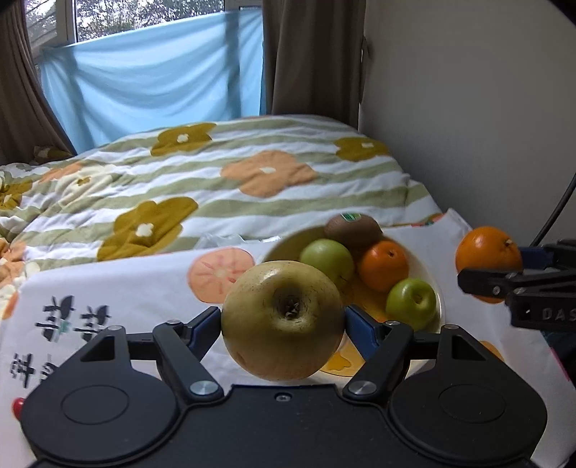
Before the grasp: does the yellow apple fit within a 120 millimeters grip aperture? True or false? true
distance from camera to the yellow apple? Use mm. Number only. 122
